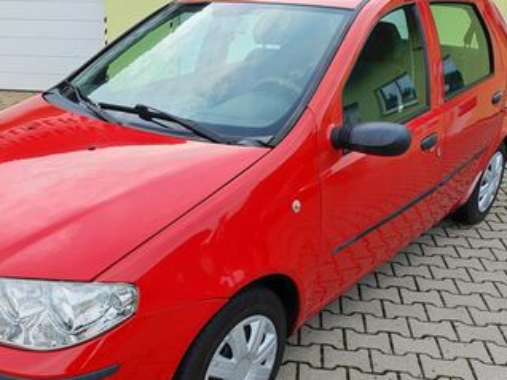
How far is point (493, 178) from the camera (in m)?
3.31
